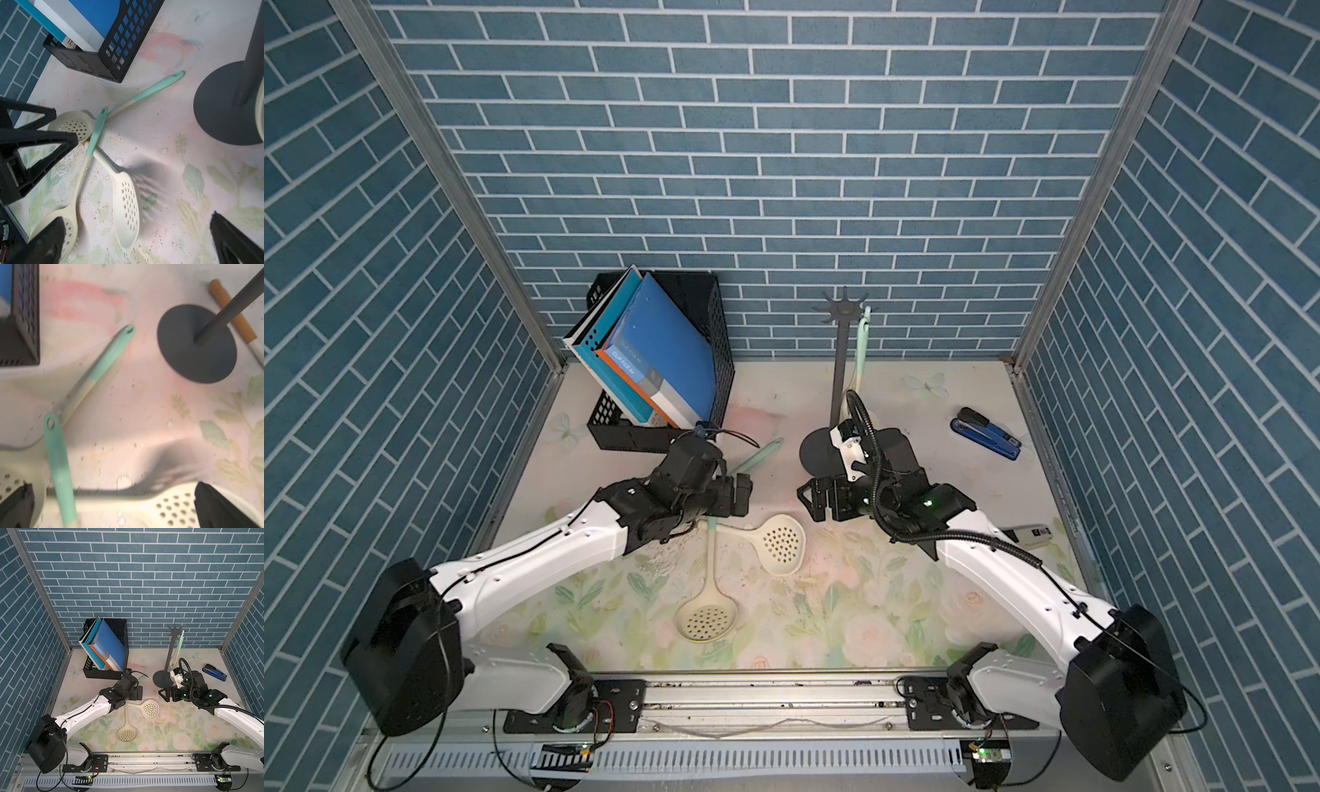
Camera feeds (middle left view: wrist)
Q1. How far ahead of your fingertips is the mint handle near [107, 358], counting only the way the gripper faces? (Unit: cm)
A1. 17.7

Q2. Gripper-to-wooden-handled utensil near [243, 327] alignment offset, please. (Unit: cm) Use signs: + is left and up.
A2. (-22.6, 4.3)

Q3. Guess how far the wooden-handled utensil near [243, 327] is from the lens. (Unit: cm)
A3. 29.9

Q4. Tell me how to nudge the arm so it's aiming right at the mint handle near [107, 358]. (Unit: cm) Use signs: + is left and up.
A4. (1.0, 1.3)

